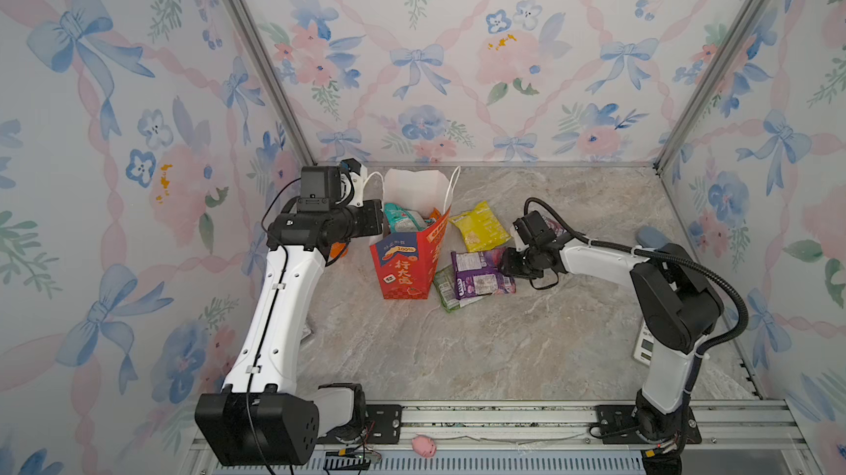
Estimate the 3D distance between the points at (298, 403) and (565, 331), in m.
0.64
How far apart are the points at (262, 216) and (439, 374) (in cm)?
51.4
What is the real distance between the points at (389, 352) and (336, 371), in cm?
12.1
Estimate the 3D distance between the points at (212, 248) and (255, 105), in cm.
40.0
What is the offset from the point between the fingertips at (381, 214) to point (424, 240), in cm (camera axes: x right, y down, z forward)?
9.3, 5.4, -1.5
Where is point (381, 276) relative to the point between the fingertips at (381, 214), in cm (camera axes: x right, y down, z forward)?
-1.0, 14.1, 4.8
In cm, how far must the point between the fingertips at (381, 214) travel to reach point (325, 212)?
21.7
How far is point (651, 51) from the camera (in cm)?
96.7
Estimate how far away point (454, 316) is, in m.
0.91
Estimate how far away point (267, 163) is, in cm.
101.6
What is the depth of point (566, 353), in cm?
85.0
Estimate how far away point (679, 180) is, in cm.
118.7
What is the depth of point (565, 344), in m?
0.87
